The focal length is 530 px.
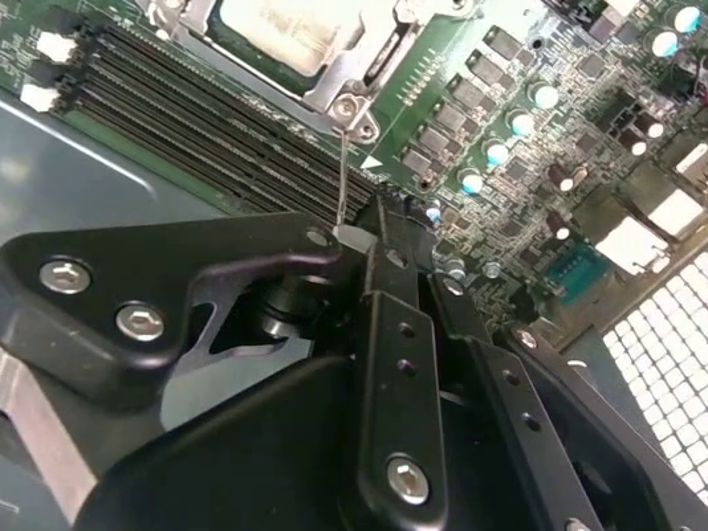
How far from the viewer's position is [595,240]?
195 mm

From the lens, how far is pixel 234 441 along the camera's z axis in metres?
0.065

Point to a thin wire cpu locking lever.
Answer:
(342, 179)

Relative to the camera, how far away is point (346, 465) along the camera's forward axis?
2.55 inches

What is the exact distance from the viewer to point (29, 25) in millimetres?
184

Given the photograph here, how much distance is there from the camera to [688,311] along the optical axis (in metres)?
0.178

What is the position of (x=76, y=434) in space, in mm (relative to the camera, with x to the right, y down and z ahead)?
(-34, 21, 64)

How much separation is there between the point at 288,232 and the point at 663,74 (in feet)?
0.527

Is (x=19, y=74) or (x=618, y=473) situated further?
(x=19, y=74)

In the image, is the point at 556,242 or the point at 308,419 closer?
the point at 308,419

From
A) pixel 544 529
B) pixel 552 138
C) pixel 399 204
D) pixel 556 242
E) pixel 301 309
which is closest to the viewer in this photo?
pixel 544 529

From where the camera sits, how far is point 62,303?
0.066 meters

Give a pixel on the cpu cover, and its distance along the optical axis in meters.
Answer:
[386,44], 0.179 meters

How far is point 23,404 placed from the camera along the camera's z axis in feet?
0.228

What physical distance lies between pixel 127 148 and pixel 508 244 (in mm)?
162

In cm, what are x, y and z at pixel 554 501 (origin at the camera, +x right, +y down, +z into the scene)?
(2.6, 3.1, 6.9)

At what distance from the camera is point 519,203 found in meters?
0.216

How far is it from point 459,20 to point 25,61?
159 millimetres

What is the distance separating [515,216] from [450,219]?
28mm
